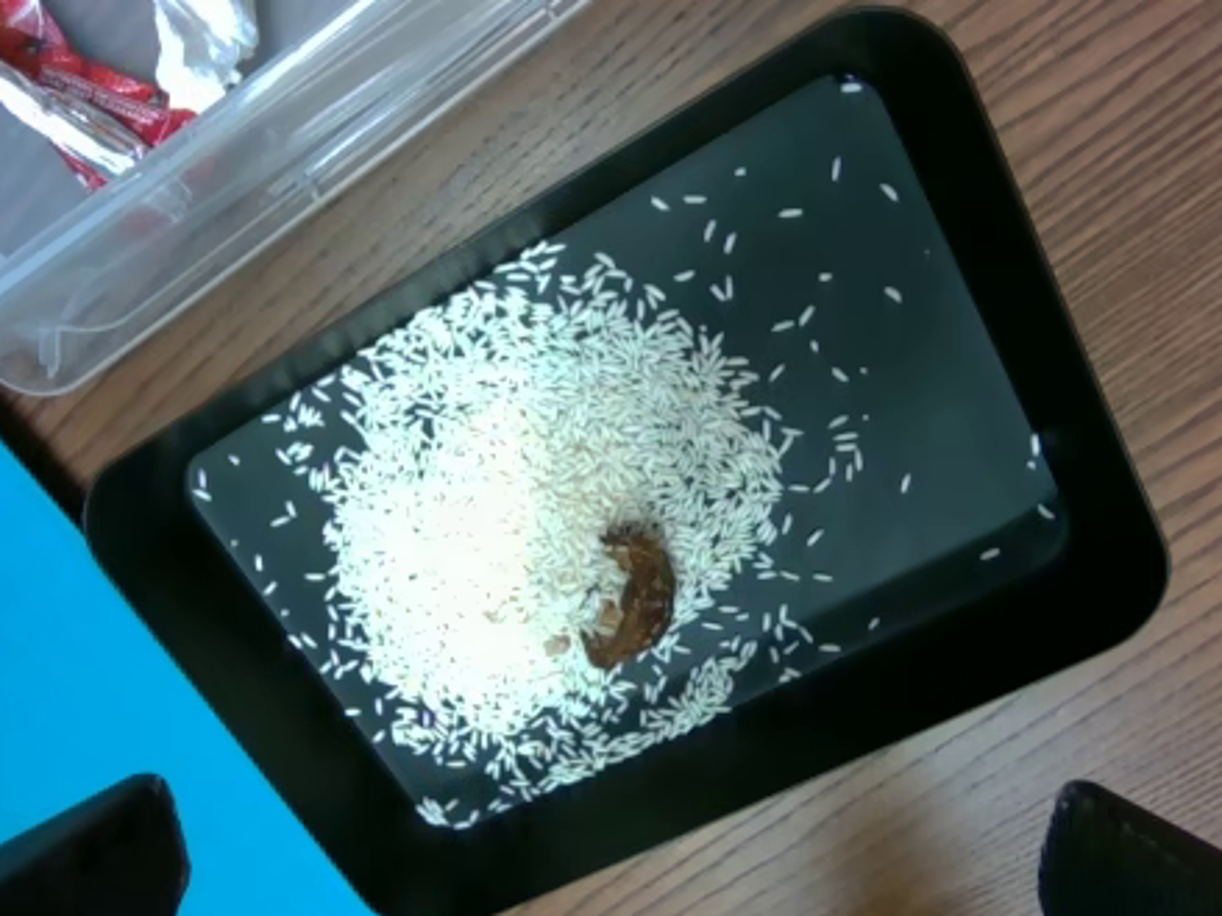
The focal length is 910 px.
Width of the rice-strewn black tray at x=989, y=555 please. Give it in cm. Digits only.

19.4

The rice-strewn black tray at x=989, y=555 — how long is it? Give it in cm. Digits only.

27.3

